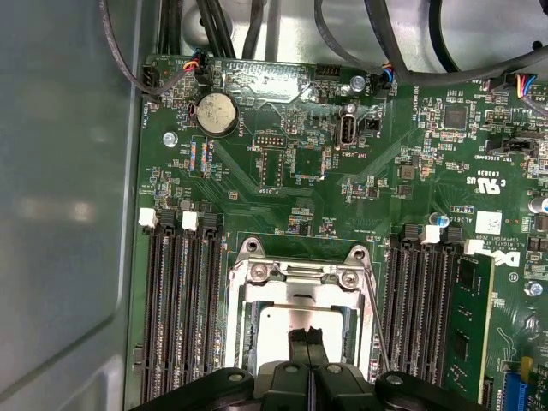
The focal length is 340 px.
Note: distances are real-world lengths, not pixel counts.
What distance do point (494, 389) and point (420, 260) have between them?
0.268ft

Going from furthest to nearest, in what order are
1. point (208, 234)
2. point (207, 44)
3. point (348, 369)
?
point (207, 44) > point (208, 234) > point (348, 369)

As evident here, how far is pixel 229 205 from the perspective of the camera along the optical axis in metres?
0.176

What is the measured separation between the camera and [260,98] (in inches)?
6.87

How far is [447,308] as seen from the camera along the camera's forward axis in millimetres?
171

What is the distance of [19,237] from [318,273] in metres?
0.123

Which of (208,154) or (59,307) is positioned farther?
(208,154)

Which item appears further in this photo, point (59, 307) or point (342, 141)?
point (342, 141)

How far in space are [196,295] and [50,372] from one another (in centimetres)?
6.9

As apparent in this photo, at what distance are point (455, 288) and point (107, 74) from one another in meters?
0.191

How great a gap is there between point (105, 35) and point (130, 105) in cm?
3.4

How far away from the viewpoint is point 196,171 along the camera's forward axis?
17.6cm

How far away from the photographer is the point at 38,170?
0.108 meters

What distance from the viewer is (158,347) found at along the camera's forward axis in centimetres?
17.7

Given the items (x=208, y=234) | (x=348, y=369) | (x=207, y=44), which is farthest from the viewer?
(x=207, y=44)

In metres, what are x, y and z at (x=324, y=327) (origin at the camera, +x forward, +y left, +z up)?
(0.169, -0.026, -0.057)

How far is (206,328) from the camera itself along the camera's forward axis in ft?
0.575

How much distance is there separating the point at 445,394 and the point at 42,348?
131 millimetres

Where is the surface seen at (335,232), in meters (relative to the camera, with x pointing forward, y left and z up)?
(0.176, -0.033, -0.011)

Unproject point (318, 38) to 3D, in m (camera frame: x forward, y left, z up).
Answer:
(0.188, -0.026, 0.096)

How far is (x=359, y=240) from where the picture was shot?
0.176m

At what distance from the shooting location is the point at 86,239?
0.457 ft

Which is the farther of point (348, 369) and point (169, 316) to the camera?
point (169, 316)
